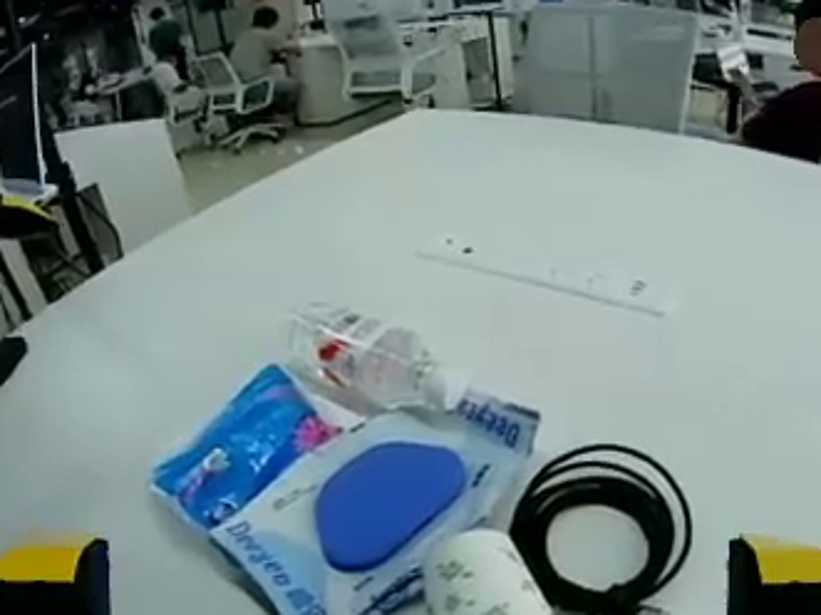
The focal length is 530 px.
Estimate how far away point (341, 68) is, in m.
3.816
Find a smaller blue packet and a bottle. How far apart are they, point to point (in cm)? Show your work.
Smaller blue packet: at (271, 425), depth ~ 38.6 cm
Bottle: at (348, 350), depth ~ 41.0 cm
Gap in the image plane ~ 8.0 cm
Depth gap = 41.0 - 38.6 = 2.4 cm
Total distance = sqrt(gap in the image plane**2 + depth gap**2) = sqrt(8.0**2 + 2.4**2) = 8.4 cm
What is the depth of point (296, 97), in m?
4.099
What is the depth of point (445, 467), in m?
0.349
